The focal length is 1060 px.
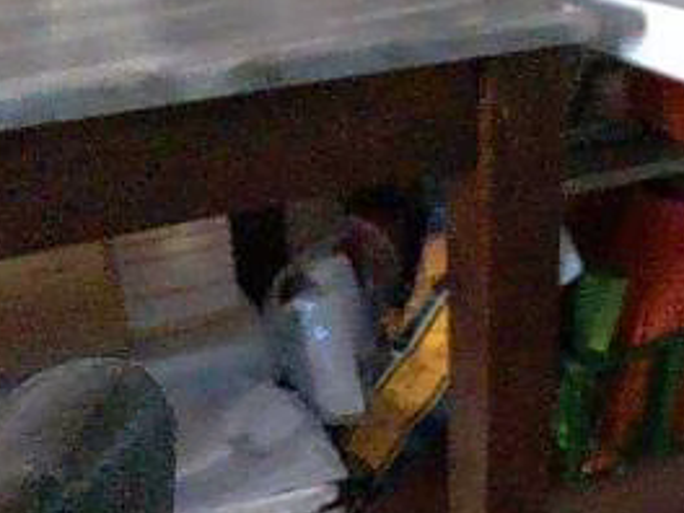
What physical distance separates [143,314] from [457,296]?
20.19 inches

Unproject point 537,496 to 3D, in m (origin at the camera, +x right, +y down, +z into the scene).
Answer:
(0.165, 0.202, 0.860)

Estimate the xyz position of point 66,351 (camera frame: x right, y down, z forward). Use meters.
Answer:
(-0.293, 0.104, 1.149)

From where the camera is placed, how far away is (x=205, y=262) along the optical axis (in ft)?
3.932

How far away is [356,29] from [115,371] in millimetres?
586

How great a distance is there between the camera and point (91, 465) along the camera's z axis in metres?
0.082

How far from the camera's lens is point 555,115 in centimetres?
69.9

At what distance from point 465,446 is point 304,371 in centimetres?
37.4

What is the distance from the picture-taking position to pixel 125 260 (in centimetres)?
116.0

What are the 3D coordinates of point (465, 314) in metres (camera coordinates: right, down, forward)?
(0.092, 0.044, 0.780)

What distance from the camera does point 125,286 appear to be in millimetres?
1175

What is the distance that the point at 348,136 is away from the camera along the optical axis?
2.112ft

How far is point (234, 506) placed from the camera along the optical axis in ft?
3.252

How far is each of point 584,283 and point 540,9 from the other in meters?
0.567

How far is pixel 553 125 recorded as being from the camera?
70.3cm

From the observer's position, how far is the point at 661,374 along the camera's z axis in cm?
128.9

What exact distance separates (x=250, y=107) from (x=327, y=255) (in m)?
0.658

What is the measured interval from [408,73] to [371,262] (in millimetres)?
600
